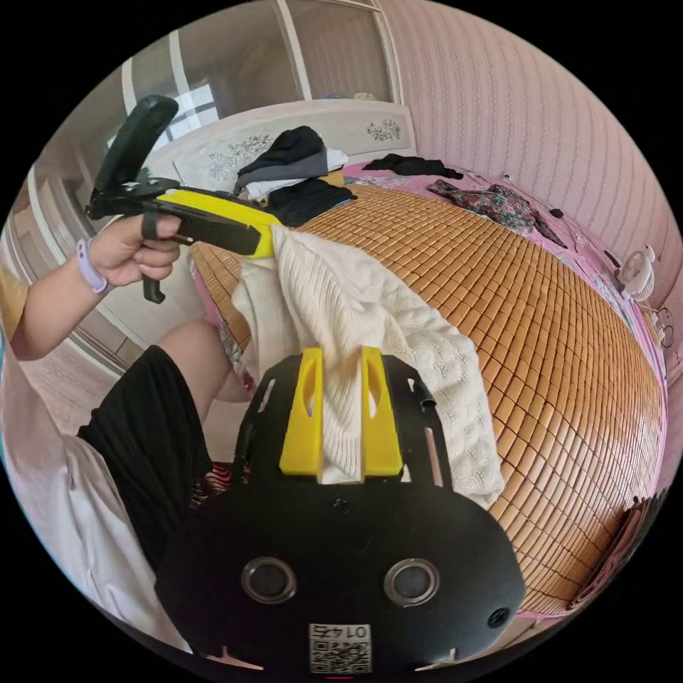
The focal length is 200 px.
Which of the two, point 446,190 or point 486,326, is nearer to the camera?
point 486,326

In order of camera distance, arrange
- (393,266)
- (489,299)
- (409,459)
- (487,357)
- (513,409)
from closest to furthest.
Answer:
(409,459) → (513,409) → (487,357) → (489,299) → (393,266)

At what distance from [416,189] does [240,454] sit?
1.036 m

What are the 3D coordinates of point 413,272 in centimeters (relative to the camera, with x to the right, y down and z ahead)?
(14.7, -15.5, 38.0)

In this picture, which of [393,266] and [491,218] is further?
[491,218]

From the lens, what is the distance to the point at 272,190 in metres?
0.499

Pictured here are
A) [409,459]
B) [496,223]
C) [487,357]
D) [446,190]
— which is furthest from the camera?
[446,190]

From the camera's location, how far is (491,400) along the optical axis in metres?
0.228

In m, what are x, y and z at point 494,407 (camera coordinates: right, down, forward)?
(0.212, 0.082, 0.222)

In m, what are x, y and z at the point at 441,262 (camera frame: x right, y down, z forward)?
(0.221, -0.189, 0.389)

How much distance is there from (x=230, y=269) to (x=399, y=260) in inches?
18.15

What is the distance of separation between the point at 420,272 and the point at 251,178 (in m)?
0.597

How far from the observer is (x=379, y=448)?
0.207 feet

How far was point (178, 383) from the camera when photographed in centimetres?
26.7

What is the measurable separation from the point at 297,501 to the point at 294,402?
0.041 meters

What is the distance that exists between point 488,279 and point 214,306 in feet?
2.095

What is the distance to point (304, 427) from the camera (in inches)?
2.77

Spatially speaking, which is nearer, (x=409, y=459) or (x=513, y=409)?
(x=409, y=459)

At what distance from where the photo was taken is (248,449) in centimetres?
6.2

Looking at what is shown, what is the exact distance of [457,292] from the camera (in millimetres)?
339

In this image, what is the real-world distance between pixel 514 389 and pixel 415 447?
0.284m

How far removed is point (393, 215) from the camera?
53.1cm

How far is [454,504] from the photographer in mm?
41
